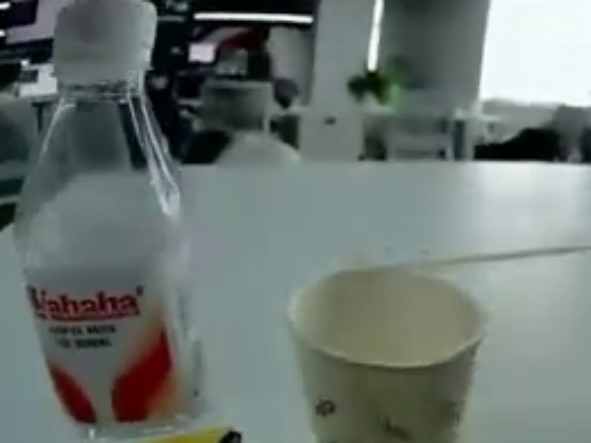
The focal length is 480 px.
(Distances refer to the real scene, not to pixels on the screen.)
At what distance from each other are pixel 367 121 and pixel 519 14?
1.86 metres

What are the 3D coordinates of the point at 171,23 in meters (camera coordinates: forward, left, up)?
(3.040, 0.947, 1.270)

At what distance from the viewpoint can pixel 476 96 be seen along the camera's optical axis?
174.10 inches

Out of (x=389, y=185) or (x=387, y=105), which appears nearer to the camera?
(x=389, y=185)

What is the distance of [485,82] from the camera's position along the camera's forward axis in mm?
4254

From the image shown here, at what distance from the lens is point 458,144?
3188mm

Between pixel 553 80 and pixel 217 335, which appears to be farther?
pixel 553 80

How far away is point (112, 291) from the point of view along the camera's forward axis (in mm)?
121

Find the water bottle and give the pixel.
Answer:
[105, 251]

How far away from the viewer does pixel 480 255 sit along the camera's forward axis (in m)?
0.44

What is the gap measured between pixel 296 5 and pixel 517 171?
5490 mm

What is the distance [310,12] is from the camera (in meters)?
5.77

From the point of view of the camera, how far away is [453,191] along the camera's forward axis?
2.385 feet

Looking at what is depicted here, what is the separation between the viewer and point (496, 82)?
405.3 centimetres

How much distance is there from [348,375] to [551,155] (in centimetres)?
269.9

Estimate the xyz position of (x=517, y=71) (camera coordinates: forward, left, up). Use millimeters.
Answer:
(3752, -1852, 1343)

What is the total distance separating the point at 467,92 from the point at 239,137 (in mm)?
3008

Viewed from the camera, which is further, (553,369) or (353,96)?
(353,96)

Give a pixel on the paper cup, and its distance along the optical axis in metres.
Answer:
[387, 387], 0.130 metres
